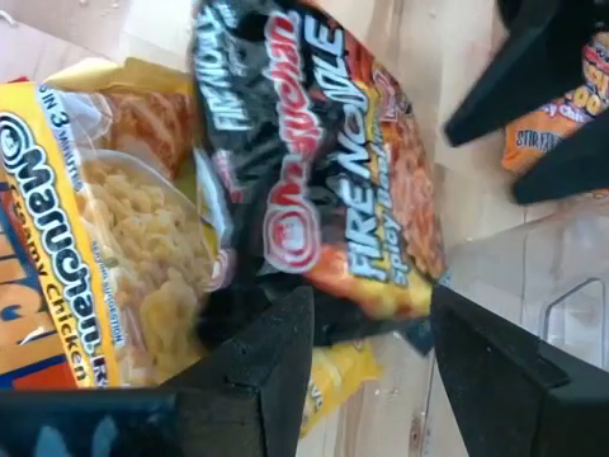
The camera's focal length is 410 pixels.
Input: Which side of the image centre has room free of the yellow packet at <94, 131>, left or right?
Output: right
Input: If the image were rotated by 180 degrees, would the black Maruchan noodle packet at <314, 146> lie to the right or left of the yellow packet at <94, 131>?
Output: left
